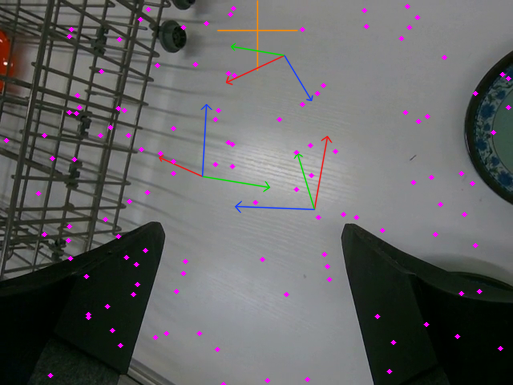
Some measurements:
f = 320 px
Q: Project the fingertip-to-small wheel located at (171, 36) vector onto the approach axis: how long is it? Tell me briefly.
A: 28.8 cm more.
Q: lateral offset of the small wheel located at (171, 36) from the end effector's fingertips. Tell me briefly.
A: Should be 10.4 cm left.
